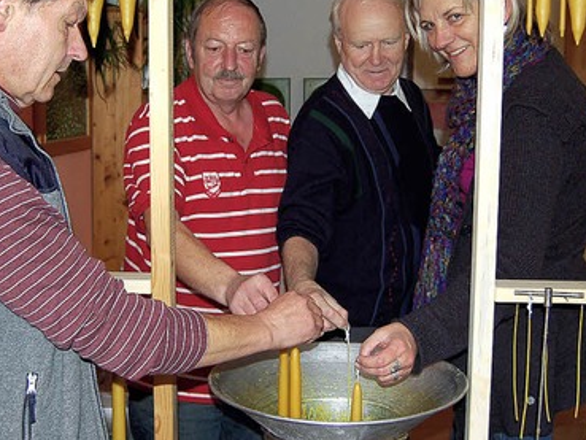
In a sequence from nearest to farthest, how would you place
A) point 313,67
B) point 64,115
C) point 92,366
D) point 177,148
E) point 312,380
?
1. point 92,366
2. point 312,380
3. point 177,148
4. point 64,115
5. point 313,67

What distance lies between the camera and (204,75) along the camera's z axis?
1.99 meters

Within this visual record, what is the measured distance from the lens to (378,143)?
1.99 m

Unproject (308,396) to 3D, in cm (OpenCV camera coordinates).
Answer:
(2, 27, 152)

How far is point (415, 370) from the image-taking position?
1454mm

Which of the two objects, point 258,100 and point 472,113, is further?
point 258,100

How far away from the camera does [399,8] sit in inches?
78.0

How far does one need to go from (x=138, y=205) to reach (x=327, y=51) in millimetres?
3060

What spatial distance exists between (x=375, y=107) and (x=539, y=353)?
65 cm

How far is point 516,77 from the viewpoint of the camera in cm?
151

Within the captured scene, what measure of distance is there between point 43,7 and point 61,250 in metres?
0.29

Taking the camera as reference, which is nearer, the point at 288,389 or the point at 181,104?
the point at 288,389

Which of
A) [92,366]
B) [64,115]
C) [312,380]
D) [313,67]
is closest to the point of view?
[92,366]

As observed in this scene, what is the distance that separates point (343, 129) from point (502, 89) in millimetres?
580

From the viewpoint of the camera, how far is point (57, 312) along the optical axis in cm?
109

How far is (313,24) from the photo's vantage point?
475cm

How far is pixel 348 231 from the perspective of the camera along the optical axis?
196cm

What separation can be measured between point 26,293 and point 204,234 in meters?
0.85

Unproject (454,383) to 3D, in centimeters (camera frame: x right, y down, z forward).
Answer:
(23, 24, 142)

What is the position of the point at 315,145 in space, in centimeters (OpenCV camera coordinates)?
(4, -15, 194)

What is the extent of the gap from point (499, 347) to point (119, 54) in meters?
2.25

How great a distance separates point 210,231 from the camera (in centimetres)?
192

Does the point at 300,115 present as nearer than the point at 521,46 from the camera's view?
No
